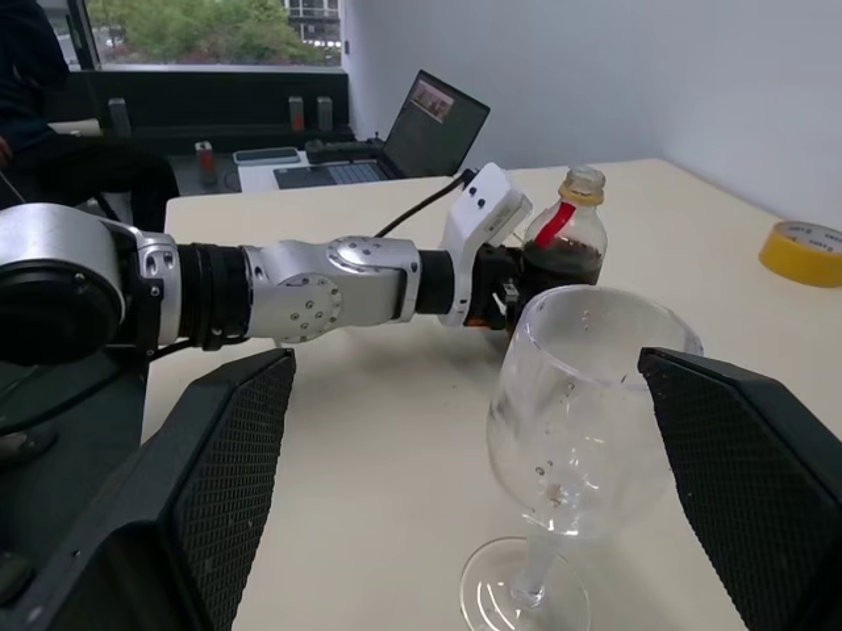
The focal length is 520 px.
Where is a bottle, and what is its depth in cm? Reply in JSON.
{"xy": [566, 243], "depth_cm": 36.3}
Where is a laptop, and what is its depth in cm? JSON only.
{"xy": [440, 121], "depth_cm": 98.6}
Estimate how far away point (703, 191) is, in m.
0.73
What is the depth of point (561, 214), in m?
0.36
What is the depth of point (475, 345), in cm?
42.4
